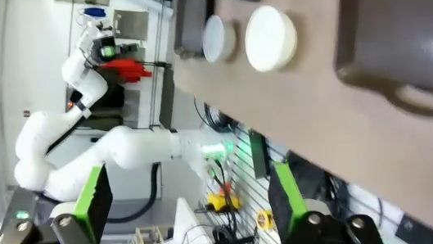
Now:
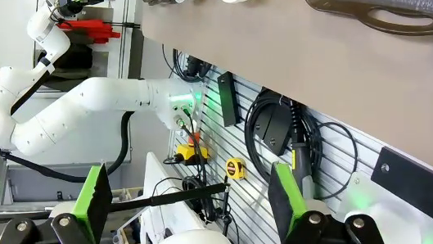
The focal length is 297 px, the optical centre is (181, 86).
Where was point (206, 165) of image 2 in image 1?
[237, 214]
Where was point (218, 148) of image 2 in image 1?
[249, 199]
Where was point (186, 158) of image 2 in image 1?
[217, 208]
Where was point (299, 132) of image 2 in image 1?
[327, 189]
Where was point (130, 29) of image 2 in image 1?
[162, 69]
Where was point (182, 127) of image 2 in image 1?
[214, 177]
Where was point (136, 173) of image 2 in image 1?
[166, 211]
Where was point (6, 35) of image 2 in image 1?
[39, 72]
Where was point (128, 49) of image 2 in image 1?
[159, 88]
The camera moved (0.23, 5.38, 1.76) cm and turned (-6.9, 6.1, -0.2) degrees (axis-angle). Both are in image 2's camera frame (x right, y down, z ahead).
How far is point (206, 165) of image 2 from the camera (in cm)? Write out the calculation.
Same point in image 1: (237, 214)
Lens distortion: too large to triangulate
Depth by eye ≈ 94.5 cm
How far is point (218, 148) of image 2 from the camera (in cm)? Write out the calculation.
Same point in image 1: (249, 199)
Lens distortion: too large to triangulate
Depth by eye ≈ 88.9 cm
